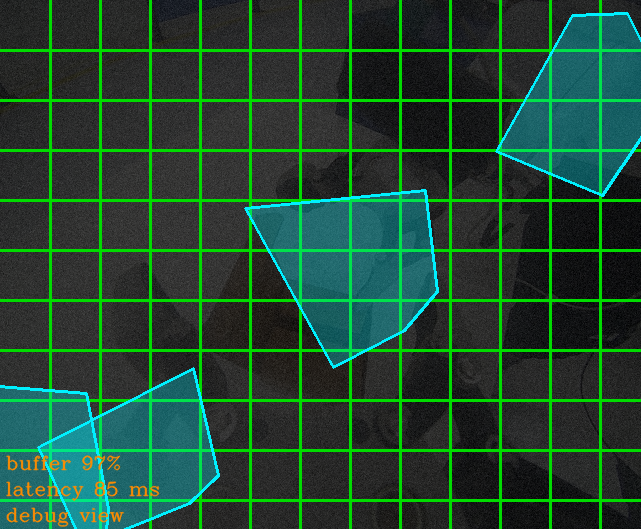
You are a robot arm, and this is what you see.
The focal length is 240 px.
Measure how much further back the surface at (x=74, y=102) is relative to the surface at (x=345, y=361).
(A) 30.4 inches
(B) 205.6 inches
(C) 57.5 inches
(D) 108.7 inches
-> C
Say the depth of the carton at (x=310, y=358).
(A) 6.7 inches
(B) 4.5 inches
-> A
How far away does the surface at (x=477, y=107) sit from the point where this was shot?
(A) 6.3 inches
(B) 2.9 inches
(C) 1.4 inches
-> B
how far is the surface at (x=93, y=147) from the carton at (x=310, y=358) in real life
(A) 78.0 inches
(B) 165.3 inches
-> A
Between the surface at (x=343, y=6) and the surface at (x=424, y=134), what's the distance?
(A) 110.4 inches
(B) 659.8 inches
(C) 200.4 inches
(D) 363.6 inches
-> C
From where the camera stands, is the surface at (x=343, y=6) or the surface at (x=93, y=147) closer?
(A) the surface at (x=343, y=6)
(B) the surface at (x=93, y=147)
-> B
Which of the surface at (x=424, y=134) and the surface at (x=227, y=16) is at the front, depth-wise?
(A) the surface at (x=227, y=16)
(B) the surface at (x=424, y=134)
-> B
